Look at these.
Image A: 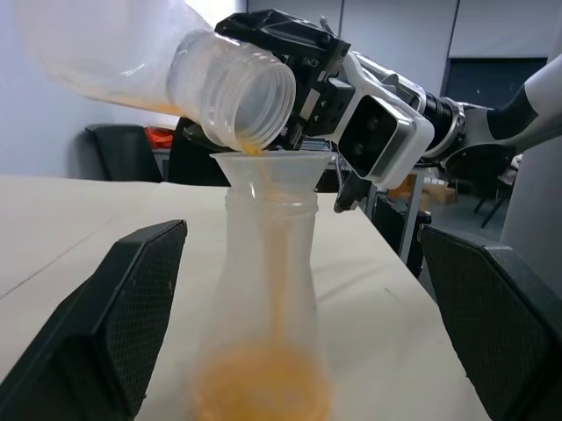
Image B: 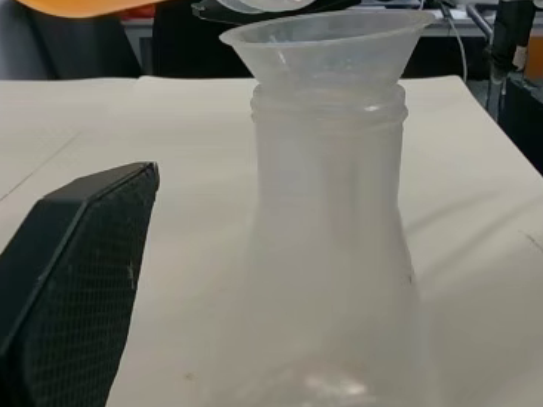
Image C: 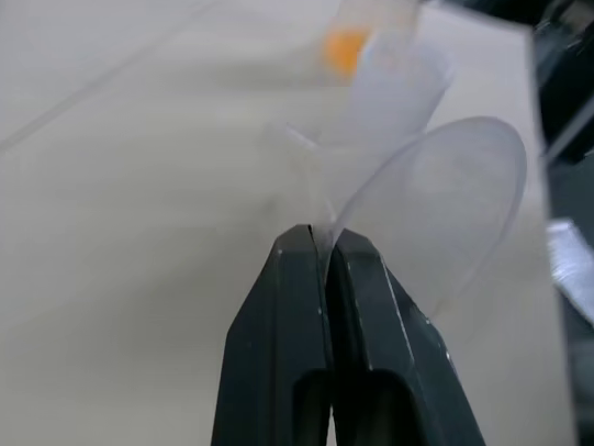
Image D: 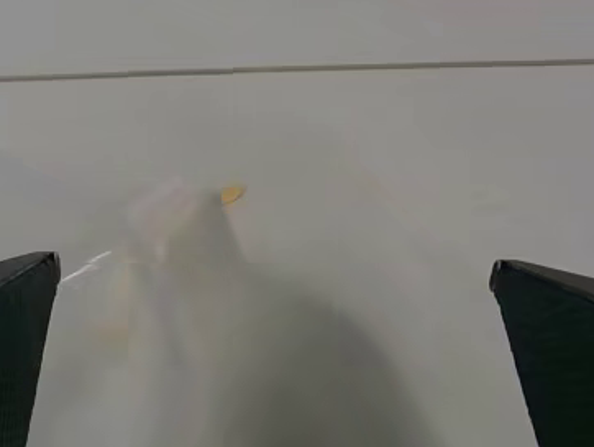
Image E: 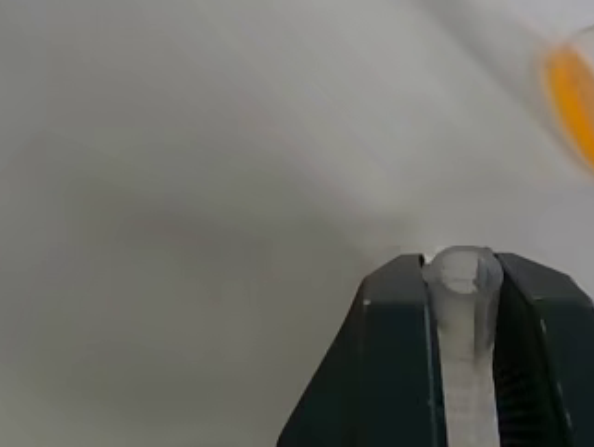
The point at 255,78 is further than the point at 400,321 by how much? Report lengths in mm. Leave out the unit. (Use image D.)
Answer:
81
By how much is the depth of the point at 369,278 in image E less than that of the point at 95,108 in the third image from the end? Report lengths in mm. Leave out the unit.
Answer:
225
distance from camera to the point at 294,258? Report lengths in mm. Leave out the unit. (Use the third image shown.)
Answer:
74
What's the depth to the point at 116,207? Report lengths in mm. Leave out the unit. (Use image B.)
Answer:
82
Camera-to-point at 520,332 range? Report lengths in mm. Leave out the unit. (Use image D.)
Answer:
98
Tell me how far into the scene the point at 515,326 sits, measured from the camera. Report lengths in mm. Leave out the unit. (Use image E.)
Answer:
79
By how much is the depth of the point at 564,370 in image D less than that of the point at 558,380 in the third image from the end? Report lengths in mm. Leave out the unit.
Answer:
164
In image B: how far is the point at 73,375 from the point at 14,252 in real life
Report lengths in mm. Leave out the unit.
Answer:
16
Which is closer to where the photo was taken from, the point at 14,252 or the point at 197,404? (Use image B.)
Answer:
point at 14,252
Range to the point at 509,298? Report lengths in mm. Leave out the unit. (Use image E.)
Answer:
83
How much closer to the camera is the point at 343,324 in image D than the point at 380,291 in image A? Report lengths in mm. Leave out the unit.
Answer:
196
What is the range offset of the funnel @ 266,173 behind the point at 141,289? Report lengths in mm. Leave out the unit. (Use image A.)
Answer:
79
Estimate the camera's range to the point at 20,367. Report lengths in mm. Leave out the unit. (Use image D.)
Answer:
80
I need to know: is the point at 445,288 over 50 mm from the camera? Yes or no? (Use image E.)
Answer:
Yes
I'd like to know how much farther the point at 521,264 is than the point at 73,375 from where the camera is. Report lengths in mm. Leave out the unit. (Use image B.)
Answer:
233
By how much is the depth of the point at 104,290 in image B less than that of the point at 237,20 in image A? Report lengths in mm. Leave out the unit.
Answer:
79
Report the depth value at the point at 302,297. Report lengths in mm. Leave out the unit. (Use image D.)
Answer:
148
